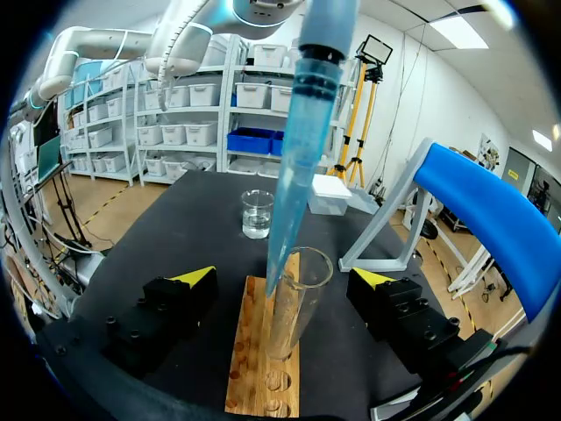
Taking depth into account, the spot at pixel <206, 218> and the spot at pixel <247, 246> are 5.2 inches apart.
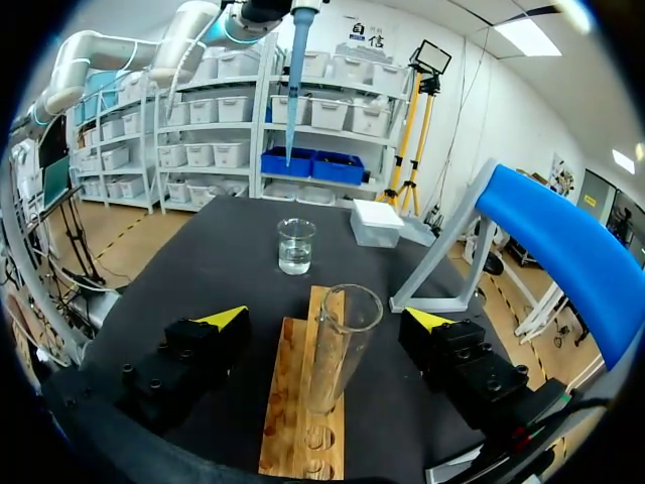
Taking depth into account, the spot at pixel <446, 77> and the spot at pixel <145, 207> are 149.9 inches apart.
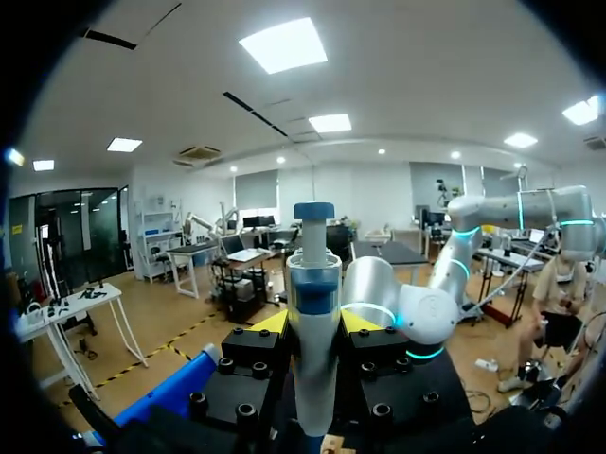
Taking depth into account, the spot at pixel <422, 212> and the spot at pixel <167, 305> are 223.9 inches apart.
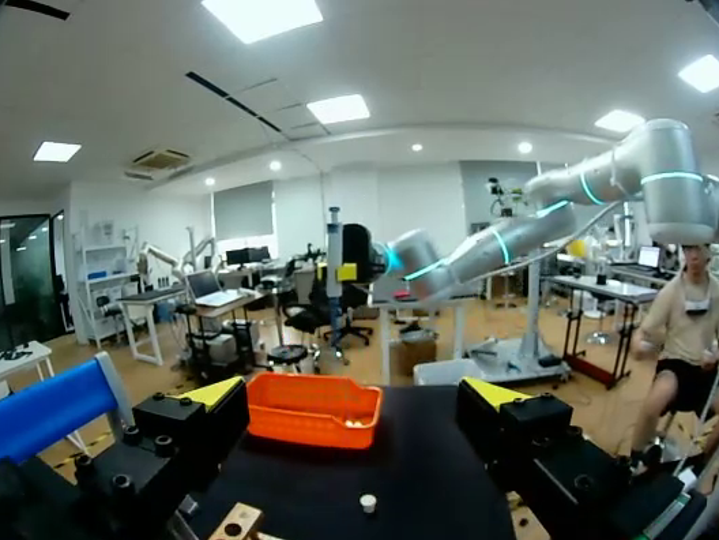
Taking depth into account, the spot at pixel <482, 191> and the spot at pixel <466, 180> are 14.7 inches apart.
